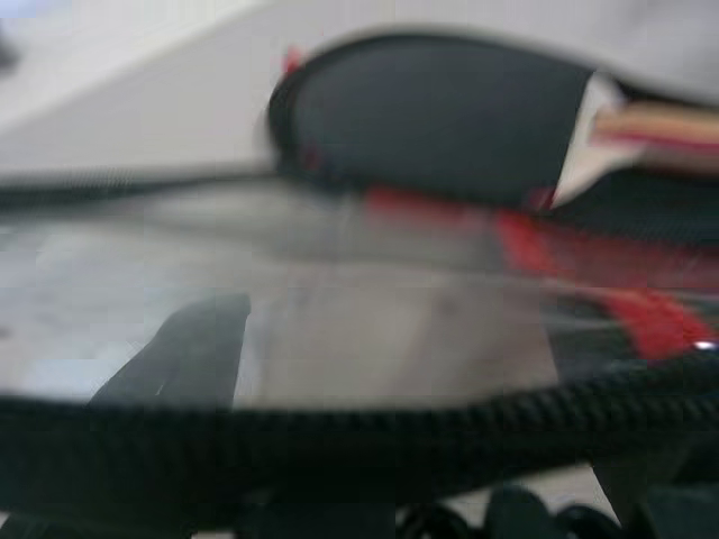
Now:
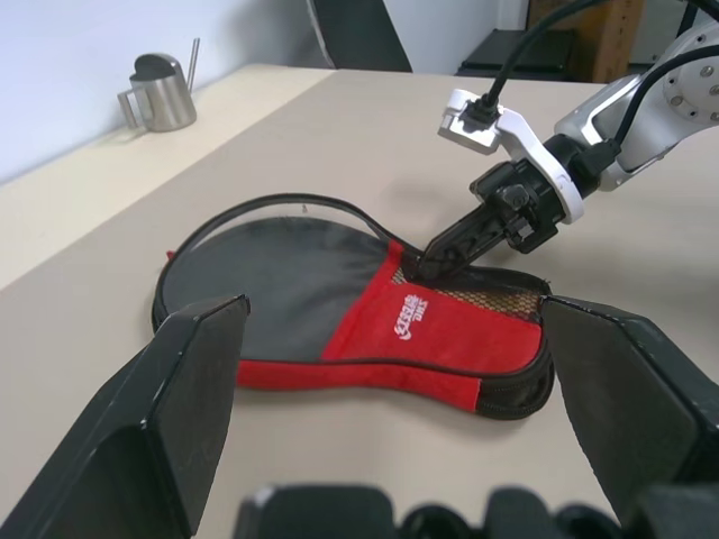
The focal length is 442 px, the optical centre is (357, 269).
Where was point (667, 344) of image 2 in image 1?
on the gripper
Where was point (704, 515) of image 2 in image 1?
on the gripper
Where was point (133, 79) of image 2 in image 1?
out of view
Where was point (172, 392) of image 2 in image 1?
on the gripper
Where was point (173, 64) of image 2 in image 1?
out of view
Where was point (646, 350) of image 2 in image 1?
on the gripper
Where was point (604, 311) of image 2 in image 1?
on the gripper
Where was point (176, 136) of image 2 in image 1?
out of view
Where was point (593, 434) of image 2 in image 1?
on the gripper
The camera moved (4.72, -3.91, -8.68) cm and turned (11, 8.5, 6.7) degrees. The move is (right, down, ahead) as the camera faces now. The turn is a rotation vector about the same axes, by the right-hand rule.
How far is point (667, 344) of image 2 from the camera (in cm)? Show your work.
In image 1: it moves with the camera, so can't triangulate
Depth by eye: about 7.1 cm
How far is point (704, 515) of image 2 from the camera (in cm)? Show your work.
In image 1: it moves with the camera, so can't triangulate
Depth by eye: about 4.8 cm
